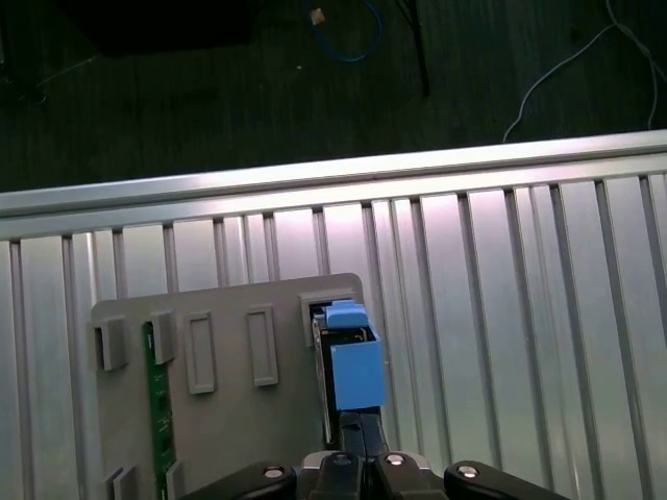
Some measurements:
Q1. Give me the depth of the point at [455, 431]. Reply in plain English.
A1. Somewhere near 32.3 centimetres.

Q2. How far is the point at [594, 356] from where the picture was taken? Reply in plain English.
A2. Roughly 33.3 centimetres.

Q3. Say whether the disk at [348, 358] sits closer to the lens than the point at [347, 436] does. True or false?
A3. False.

